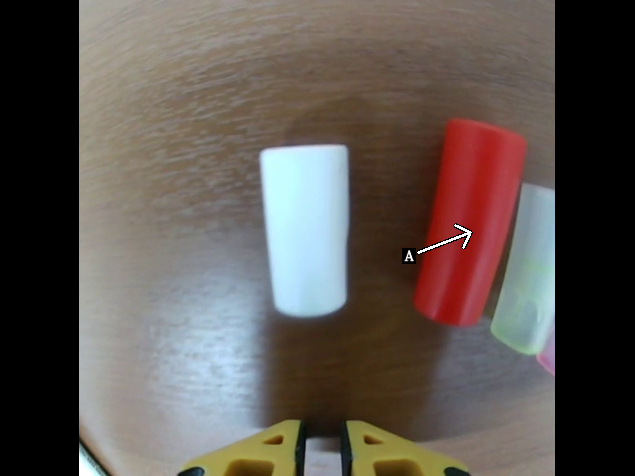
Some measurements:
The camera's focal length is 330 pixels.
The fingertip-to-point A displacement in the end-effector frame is 2.3 cm to the right, 6.3 cm up and 0.4 cm back.
